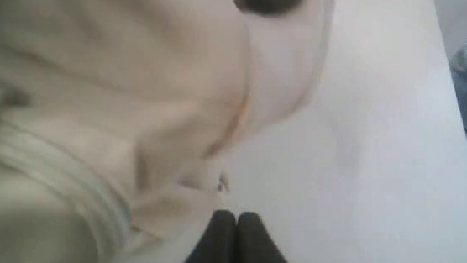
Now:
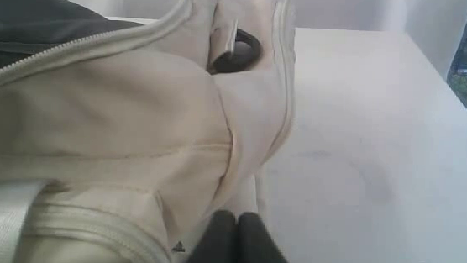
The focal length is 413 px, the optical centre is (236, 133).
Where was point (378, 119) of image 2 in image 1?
[370, 85]
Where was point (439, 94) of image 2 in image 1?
[435, 77]
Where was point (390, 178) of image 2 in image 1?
[362, 151]
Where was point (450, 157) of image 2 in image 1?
[423, 147]
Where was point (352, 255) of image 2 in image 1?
[302, 219]
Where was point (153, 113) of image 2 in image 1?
[159, 43]
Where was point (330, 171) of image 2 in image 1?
[307, 126]
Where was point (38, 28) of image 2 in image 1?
out of view
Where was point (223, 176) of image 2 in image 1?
[219, 144]
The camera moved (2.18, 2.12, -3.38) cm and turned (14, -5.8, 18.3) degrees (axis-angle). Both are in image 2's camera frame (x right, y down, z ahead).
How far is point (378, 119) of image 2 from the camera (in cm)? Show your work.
Same point in image 1: (370, 85)
Lens distortion: small
With the camera's turn undone = (370, 85) rotated by (-14, 5.8, -18.3) degrees = (409, 137)
Shift in x = 409 - 378 = 31 px
Pixels from centre = 409 - 236 = 173 px
Depth = (focal length × move right - pixels from centre × move ahead) / shift = (413 × 2.18 - 173 × (-3.38)) / 31 = (900.34 - (-584.74)) / 31 = 1485.08 / 31 = 47.9 cm
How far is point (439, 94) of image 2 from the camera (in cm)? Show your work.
Same point in image 1: (435, 77)
Lens distortion: small
With the camera's turn undone = (435, 77) rotated by (-14, 5.8, -18.3) degrees = (471, 108)
Shift in x = 471 - 439 = 32 px
Pixels from centre = 471 - 236 = 235 px
Depth = (focal length × move right - pixels from centre × move ahead) / shift = (413 × 2.18 - 235 × (-3.38)) / 32 = (900.34 - (-794.3)) / 32 = 1694.64 / 32 = 53.0 cm
